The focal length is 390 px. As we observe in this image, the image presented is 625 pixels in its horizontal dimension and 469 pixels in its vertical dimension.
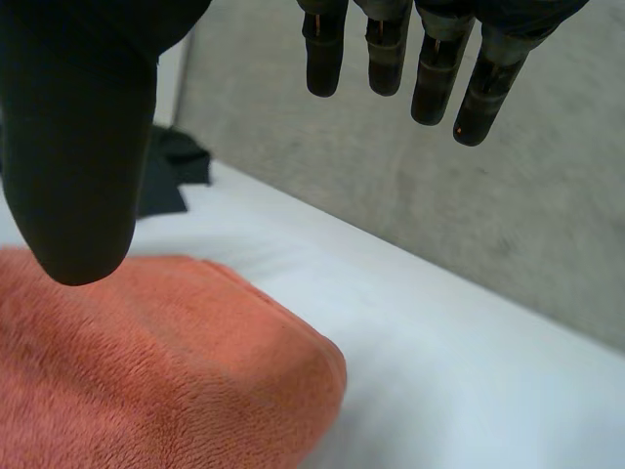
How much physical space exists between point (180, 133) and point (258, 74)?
230mm

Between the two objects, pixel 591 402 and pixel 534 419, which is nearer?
pixel 534 419

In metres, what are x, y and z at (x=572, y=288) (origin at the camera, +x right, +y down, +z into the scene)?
(0.375, 0.082, 0.543)

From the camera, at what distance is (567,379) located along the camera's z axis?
0.401m

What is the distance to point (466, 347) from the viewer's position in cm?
39.9

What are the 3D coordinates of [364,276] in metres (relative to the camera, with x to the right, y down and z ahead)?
(0.071, 0.057, 0.495)

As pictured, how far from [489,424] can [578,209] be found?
0.374 m

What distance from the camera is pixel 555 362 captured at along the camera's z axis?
43.3cm

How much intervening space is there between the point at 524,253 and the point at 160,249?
0.506m

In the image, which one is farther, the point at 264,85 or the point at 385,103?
the point at 264,85

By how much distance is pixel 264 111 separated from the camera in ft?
2.620

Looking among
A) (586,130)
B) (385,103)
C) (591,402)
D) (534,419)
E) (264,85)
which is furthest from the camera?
(264,85)

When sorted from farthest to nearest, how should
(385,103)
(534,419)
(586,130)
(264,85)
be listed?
(264,85) > (385,103) > (586,130) > (534,419)

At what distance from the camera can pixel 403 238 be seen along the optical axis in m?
0.669

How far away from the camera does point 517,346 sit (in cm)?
44.1

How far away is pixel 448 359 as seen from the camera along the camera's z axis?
0.367m

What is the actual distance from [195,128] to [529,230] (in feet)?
2.406

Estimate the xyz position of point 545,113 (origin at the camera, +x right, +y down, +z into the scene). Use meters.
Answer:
(0.331, -0.164, 0.533)

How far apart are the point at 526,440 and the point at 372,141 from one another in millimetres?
505

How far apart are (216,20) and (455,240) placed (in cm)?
68.5

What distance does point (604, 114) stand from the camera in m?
0.499

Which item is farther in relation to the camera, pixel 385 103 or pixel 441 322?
pixel 385 103

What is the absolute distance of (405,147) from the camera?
0.648 m
